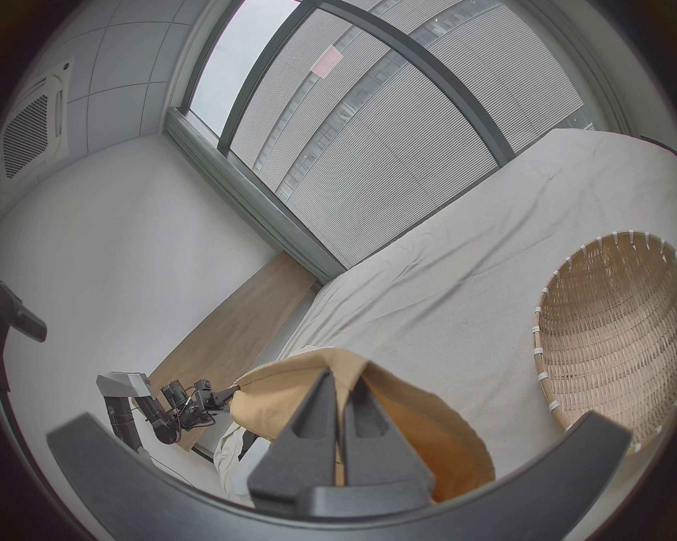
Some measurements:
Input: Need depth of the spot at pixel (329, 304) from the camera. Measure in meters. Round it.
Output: Estimated at 1.09 m.
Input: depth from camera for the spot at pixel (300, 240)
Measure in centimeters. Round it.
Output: Somewhere near 140 cm.
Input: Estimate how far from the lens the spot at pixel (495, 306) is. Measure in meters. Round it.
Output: It's about 0.29 m away.
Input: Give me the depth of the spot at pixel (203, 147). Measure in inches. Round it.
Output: About 46 in.
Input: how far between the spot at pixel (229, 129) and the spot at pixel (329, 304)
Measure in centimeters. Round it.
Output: Estimated: 168 cm.
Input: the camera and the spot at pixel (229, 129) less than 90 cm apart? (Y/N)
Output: N
